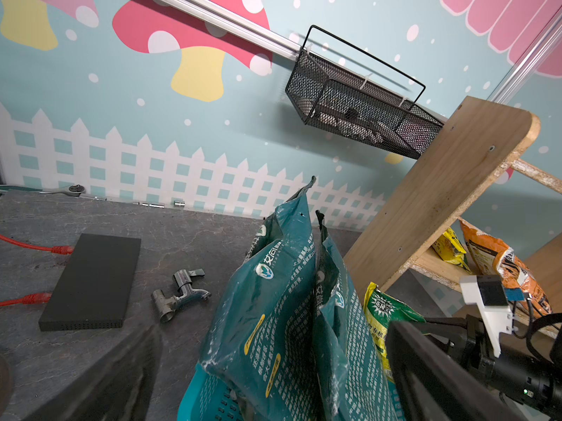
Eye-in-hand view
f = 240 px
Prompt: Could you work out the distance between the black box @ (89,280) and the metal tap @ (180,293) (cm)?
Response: 14.4 centimeters

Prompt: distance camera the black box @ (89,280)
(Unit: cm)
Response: 38.2 centimeters

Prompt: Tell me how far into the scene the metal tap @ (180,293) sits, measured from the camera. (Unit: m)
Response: 0.441 meters

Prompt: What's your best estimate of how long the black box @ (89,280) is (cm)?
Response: 15.8 centimeters

